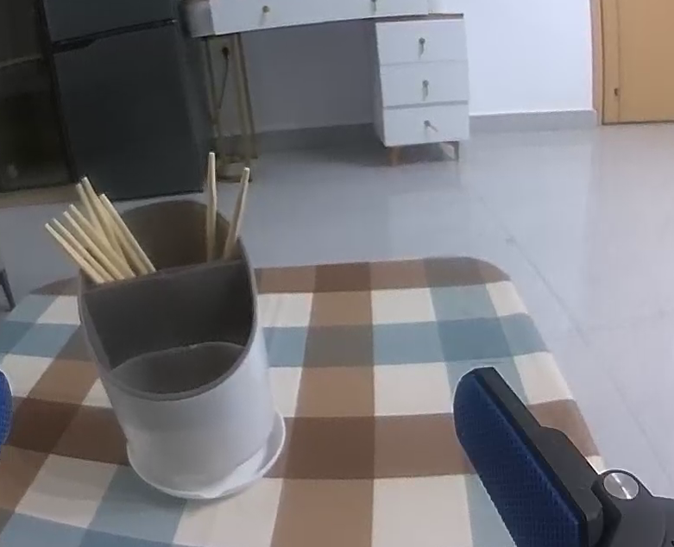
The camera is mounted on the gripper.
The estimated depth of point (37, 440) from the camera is 0.38m.
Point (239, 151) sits 2.25m from the camera.
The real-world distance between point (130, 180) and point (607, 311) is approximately 1.64m.
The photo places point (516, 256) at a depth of 1.35m.
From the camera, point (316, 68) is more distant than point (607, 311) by 1.15m.
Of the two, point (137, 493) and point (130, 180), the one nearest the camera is point (137, 493).
